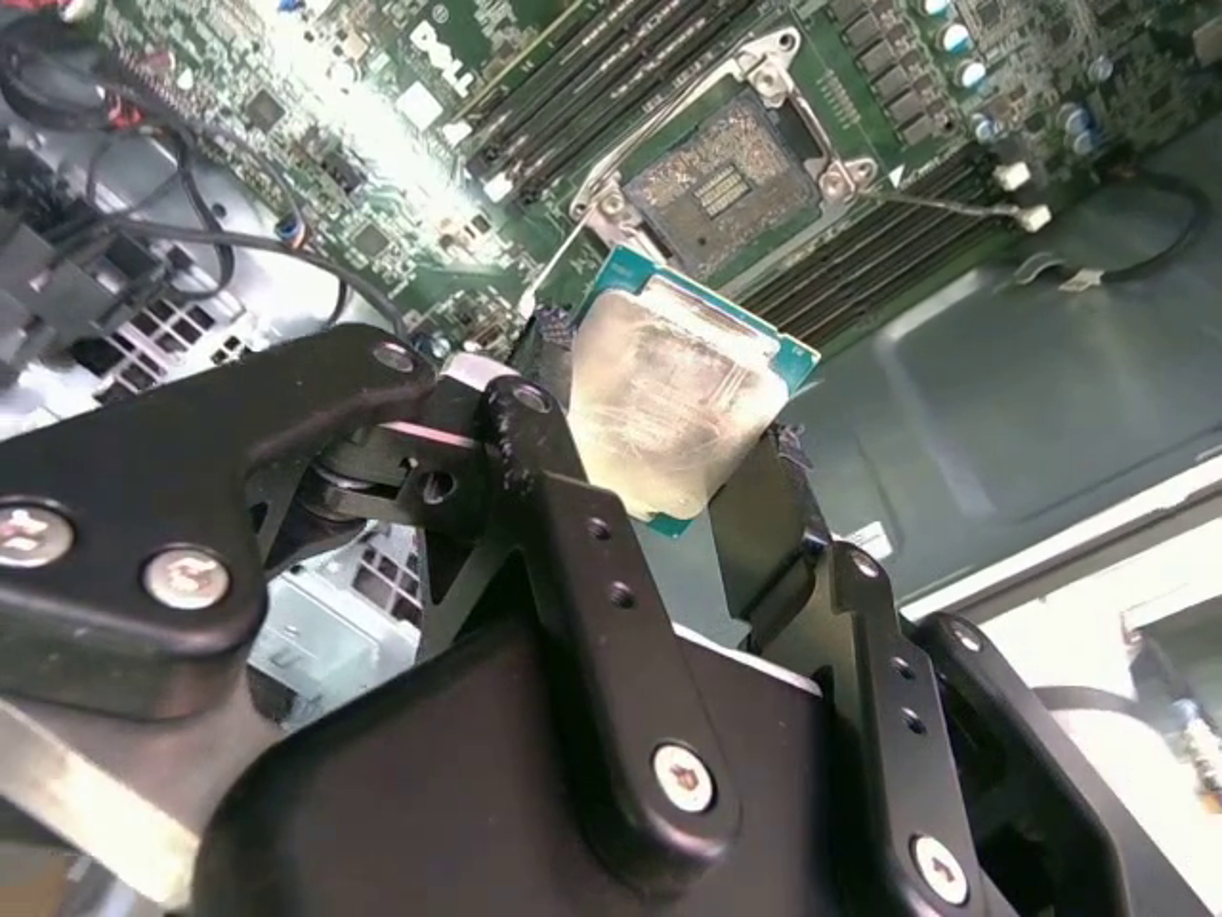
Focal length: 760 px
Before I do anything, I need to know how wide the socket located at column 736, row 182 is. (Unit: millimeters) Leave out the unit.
66

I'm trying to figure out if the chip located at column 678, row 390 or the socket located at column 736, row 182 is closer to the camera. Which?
chip

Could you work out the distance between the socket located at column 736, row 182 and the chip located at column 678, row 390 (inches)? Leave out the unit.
6.8

